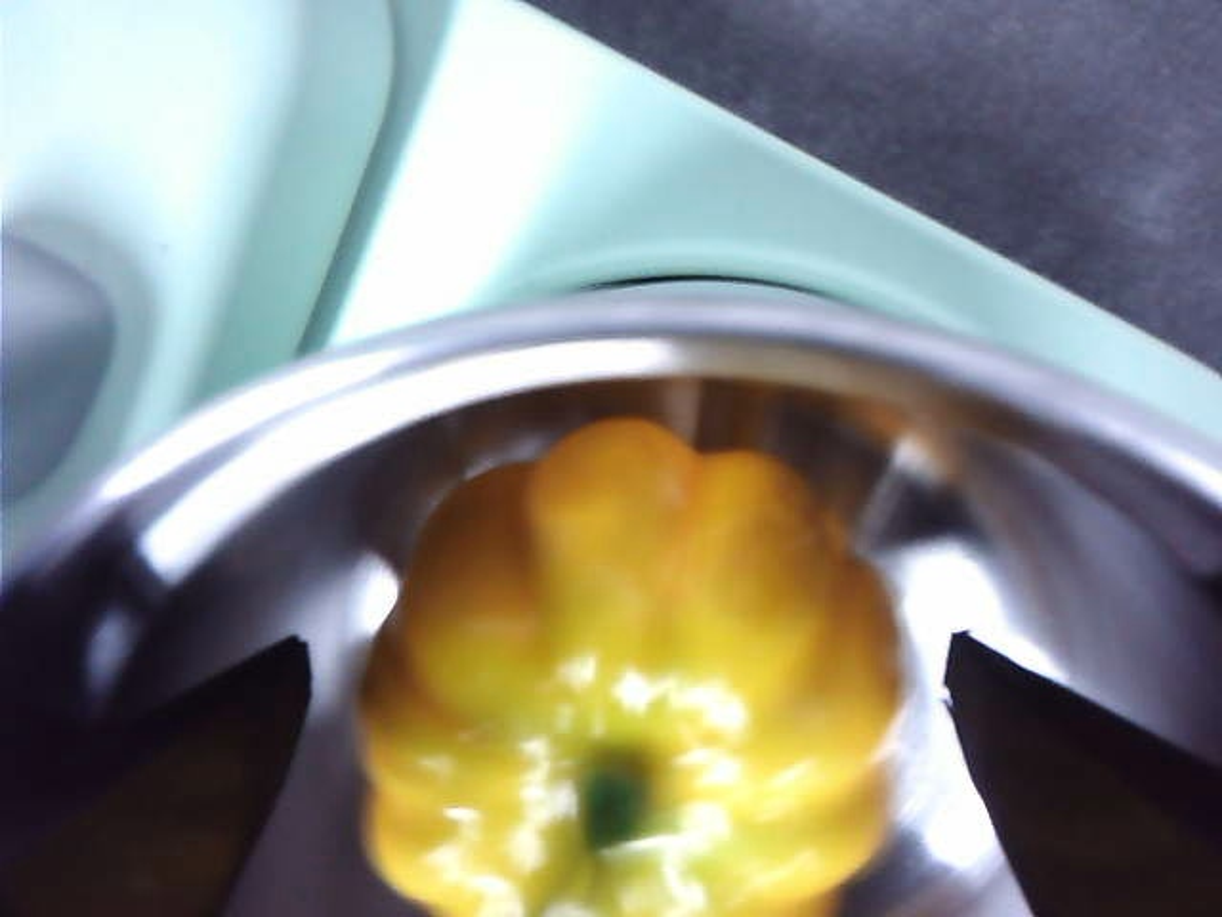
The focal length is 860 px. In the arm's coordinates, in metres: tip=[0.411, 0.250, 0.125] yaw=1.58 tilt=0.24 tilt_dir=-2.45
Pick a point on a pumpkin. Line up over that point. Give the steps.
Pumpkin: at (623, 763)
Spot straight below the gripper: (633, 662)
Error right in the picture: about 0.001 m
Error up in the picture: about -0.007 m
Picture right, in the arm's axes = (cos(yaw), sin(yaw)) = (cos(1.58), sin(1.58)) = (-0.009, 1.000)
Picture up, in the arm's axes = (-sin(yaw), cos(yaw)) = (-1.000, -0.009)
Move = error right * picture right + error up * picture up = 0.001 * (-0.009, 1.000) + (-0.007) * (-1.000, -0.009) = (0.007, 0.001) m
Target = tip + move = (0.411, 0.250) + (0.007, 0.001) = (0.418, 0.251) m
Distance to move = sqrt(0.007^2 + 0.001^2) = 0.007 m
Already lined up (within 0.02 m)? 0.007 < 0.02, so yes
